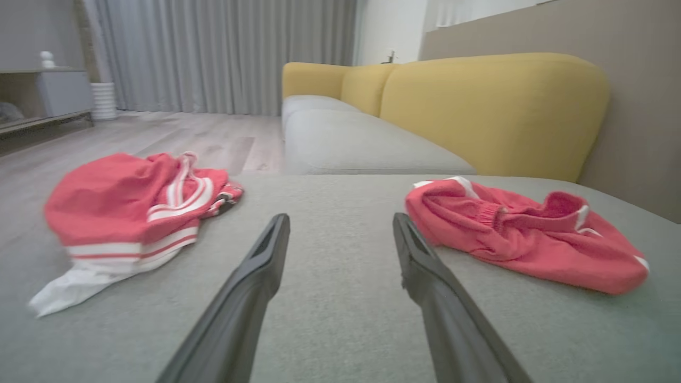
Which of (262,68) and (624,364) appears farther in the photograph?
(262,68)

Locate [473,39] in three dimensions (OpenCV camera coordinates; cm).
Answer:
(69.8, -86.3, 133.5)

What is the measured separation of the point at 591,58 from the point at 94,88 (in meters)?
3.656

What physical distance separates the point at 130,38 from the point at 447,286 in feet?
14.143

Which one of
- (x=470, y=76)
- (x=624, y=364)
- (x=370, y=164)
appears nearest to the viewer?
(x=624, y=364)

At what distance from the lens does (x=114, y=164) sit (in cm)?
31.6

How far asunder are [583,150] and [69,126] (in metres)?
3.614

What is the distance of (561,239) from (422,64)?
50.46 inches

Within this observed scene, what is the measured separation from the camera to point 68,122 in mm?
2386

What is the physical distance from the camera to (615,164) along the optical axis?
74.7cm

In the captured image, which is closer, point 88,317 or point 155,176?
point 88,317

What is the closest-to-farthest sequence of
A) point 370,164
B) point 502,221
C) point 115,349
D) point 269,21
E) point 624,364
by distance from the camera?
point 115,349 < point 624,364 < point 502,221 < point 370,164 < point 269,21

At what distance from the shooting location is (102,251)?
21.7 centimetres

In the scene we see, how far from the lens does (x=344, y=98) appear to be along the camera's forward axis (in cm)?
264.6

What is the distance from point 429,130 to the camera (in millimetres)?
1159

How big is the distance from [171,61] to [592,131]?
4040mm

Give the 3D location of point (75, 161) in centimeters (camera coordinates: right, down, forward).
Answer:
(-163.6, -25.8, 152.2)

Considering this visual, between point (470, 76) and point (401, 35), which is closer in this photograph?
point (470, 76)

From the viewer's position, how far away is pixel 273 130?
2723 millimetres

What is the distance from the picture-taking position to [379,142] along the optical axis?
873 mm

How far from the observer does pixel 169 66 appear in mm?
3156

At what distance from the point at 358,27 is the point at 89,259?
383.5cm

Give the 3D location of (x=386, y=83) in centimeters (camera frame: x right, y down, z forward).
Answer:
(29.4, -77.5, 166.7)
